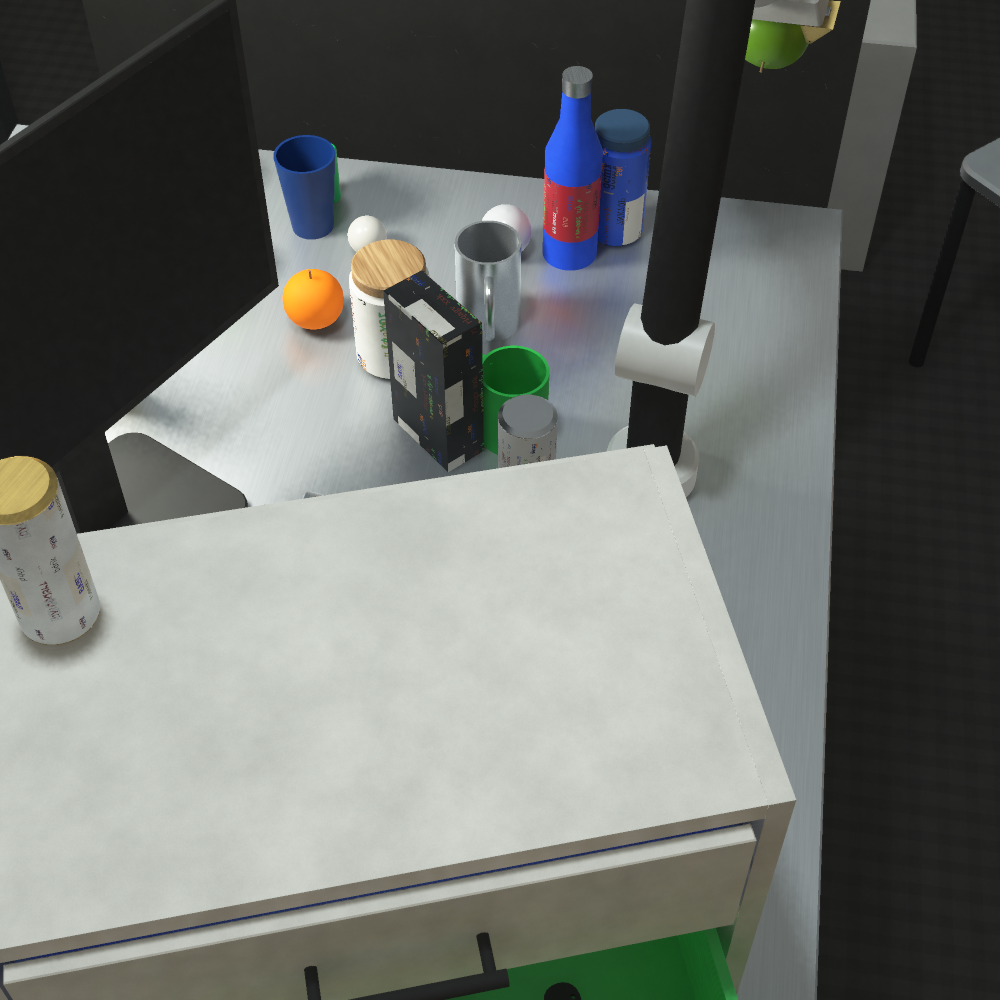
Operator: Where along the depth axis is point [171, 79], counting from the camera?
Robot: about 4.0 ft
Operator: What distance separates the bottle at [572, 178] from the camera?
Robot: about 5.2 ft
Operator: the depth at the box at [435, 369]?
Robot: about 4.6 ft
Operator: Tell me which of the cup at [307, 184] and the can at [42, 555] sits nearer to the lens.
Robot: the can
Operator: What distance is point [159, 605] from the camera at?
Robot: about 3.3 ft
